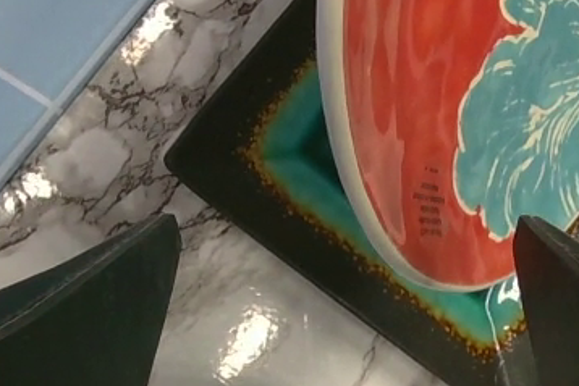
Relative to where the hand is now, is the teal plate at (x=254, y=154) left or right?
left
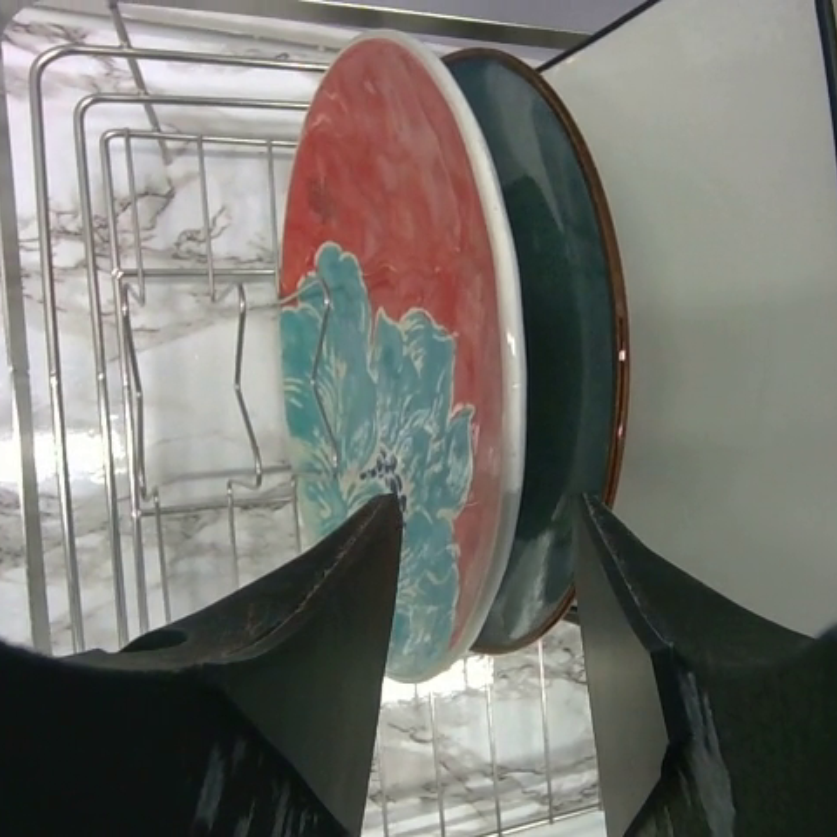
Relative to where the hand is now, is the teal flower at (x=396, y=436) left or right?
left
